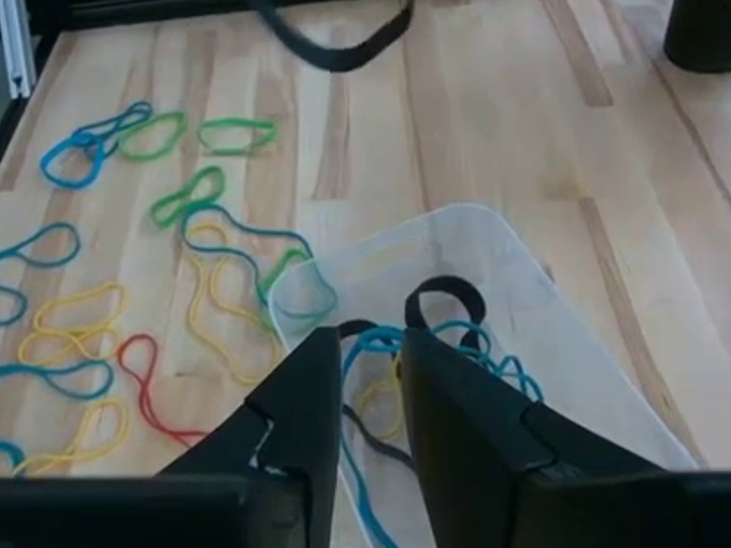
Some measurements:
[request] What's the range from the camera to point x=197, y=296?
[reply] 40.7 centimetres
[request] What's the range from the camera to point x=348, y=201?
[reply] 44.8 centimetres
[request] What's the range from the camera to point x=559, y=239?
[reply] 41.6 centimetres
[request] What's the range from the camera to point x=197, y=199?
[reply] 45.9 centimetres
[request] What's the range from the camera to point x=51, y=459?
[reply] 34.5 centimetres
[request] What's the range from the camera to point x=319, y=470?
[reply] 6.6 centimetres
